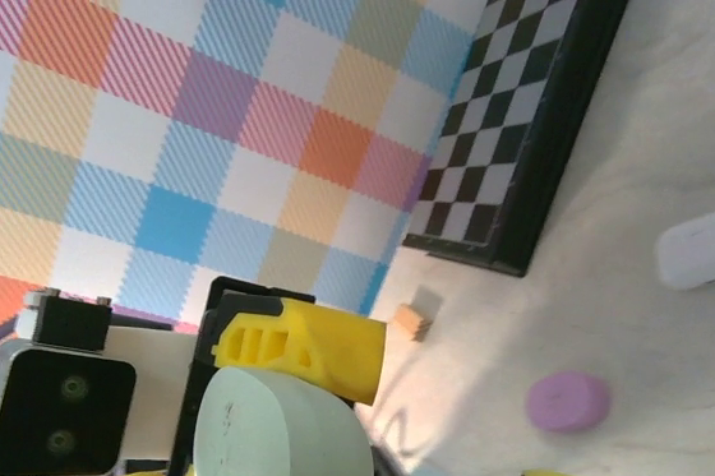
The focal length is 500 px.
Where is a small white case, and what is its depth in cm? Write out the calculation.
Pixel: (701, 252)
Endpoints: (697, 218), (713, 280)
Size in pixels = sqrt((713 - 697)^2 + (280 - 218)^2) = 64 px
Actual size: about 4.0 cm
Distance from the camera = focal length * actual size / size in pixels = 500 * 4.0 / 64 = 31.2 cm
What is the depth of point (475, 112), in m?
0.547
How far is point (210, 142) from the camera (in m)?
0.657
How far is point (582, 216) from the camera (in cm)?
42.8
